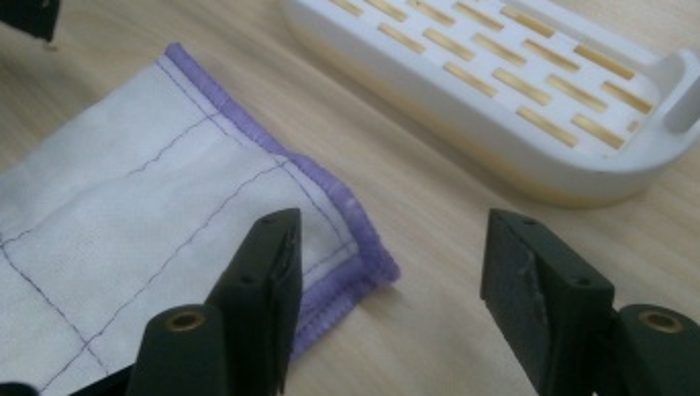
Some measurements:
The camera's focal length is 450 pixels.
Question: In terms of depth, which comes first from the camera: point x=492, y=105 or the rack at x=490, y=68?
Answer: point x=492, y=105

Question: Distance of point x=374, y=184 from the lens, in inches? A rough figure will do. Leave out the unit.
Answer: 6

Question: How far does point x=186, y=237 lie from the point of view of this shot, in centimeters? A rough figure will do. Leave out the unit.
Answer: 15

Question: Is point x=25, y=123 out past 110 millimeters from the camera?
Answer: yep

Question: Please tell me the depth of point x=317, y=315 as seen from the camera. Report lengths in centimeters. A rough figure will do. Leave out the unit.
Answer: 14

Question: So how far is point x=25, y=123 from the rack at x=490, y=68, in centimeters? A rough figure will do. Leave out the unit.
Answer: 19

